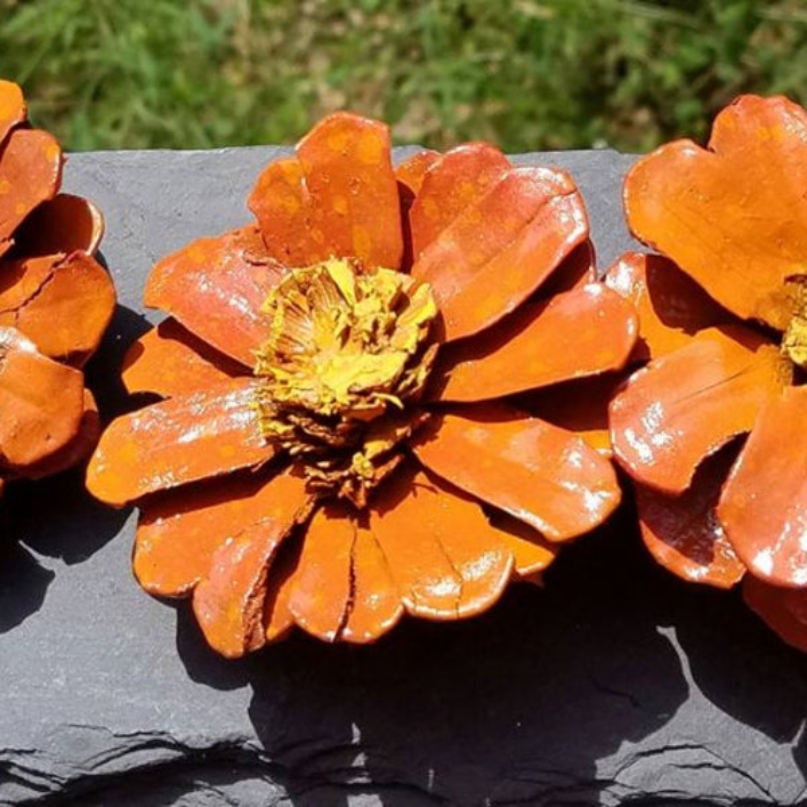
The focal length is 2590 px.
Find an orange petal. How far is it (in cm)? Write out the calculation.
Pixel: (522, 468)
Edges: (425, 428), (613, 506)
Span in the image = √((613 − 425)² + (506 − 428)²) = 204 px
Actual span ≈ 2.3 cm
Depth = focal length × actual span / span in the image = 2590 × 2.3 / 204 = 29.2 cm
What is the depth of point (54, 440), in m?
0.31
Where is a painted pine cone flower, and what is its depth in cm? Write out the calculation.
Pixel: (362, 396)
Edges: (193, 597), (552, 174)
Span in the image = √((552 − 193)² + (597 − 174)²) = 555 px
Actual span ≈ 6.5 cm
Depth = focal length × actual span / span in the image = 2590 × 6.5 / 555 = 30.3 cm
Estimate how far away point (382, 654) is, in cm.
31.8
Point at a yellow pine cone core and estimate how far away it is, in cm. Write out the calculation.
Pixel: (343, 371)
Edges: (332, 492), (354, 258)
Span in the image = √((354 − 332)² + (492 − 258)²) = 235 px
Actual span ≈ 2.7 cm
Depth = focal length × actual span / span in the image = 2590 × 2.7 / 235 = 29.8 cm
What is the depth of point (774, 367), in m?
0.30
